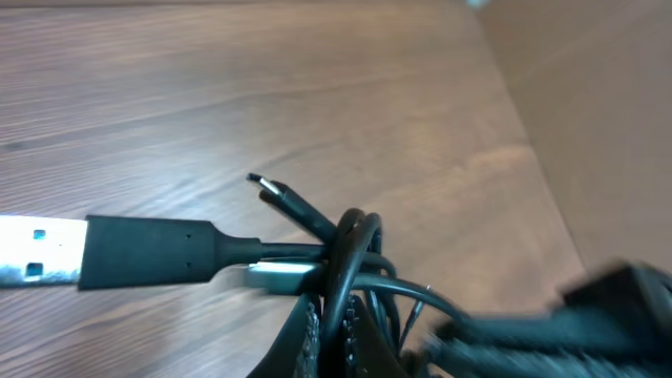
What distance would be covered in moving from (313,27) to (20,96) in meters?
0.43

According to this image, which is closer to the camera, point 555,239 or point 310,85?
point 310,85

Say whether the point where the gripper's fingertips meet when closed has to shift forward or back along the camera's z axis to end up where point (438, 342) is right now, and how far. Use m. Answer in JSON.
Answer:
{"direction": "forward", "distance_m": 0.046}

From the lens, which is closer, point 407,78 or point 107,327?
point 107,327

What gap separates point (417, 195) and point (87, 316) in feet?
1.67

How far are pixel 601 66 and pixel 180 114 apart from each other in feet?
2.59

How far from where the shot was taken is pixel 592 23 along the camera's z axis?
2.202 ft

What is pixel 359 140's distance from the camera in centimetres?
59.4

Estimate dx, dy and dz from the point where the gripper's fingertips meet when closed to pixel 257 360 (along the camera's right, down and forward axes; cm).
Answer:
(-10.2, 18.7, 34.4)

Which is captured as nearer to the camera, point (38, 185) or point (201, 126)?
point (38, 185)

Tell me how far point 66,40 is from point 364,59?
0.45m

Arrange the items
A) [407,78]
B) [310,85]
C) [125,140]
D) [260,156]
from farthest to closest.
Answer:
[407,78]
[310,85]
[260,156]
[125,140]

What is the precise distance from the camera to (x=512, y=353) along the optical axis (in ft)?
0.43

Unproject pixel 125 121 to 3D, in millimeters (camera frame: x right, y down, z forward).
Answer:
(-268, -86, 429)

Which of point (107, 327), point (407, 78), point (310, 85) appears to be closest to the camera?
point (107, 327)

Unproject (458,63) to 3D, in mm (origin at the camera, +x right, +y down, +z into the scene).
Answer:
(275, -286, 772)

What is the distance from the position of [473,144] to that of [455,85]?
13.7 centimetres

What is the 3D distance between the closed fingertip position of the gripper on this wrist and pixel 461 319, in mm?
71

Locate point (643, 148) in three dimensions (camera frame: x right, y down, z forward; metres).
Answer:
(0.599, -0.080, 0.662)

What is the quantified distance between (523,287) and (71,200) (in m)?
0.79

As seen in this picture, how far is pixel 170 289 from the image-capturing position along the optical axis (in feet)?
1.35

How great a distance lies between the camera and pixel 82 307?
368 millimetres

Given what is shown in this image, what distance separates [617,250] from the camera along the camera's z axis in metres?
0.75

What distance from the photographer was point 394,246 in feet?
1.90

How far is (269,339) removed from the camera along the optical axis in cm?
45.2

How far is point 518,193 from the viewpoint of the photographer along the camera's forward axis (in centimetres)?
76.8

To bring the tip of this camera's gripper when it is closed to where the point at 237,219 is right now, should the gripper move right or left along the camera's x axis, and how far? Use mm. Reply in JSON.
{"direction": "left", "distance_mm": 135}
